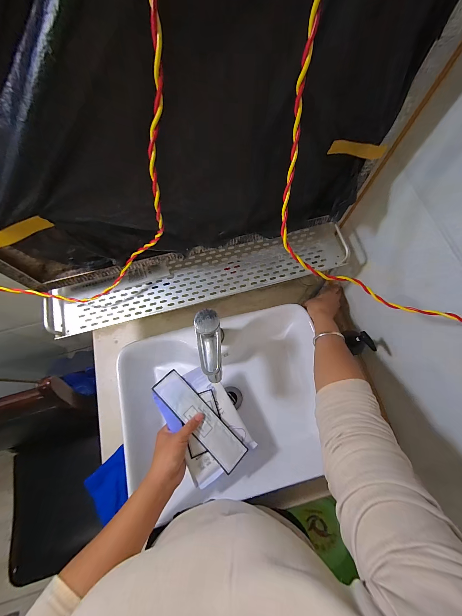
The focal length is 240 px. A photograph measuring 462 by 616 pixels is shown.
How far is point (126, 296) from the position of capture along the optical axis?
470 mm

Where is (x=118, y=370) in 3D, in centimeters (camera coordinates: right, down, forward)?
(-25.0, 13.8, 53.2)

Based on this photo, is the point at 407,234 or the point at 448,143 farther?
the point at 407,234

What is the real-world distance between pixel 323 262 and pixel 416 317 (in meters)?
0.195

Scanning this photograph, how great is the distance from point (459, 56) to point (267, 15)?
0.237 m

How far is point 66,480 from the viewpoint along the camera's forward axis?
891 millimetres

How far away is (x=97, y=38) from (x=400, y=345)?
1.977ft

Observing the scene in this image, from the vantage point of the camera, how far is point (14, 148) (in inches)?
8.77

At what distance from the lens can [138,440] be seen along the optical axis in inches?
19.66

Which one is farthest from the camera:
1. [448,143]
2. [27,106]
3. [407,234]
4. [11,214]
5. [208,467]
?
[208,467]

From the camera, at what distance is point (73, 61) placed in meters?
0.182

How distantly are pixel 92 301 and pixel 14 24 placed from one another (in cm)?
36.9

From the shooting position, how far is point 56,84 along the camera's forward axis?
0.616 feet

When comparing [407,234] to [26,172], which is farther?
[407,234]

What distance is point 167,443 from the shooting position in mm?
432

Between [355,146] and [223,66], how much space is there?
0.655ft

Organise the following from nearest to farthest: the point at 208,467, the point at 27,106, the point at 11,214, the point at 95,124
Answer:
the point at 27,106 → the point at 95,124 → the point at 11,214 → the point at 208,467

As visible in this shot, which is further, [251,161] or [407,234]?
[407,234]

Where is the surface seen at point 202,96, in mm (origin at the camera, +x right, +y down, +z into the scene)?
(-35, -254, 289)

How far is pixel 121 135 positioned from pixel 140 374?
1.528ft

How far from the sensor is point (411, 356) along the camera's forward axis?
18.13 inches

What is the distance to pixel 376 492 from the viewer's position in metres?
0.224

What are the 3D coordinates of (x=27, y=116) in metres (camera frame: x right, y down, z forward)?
(-0.170, -0.160, 0.201)
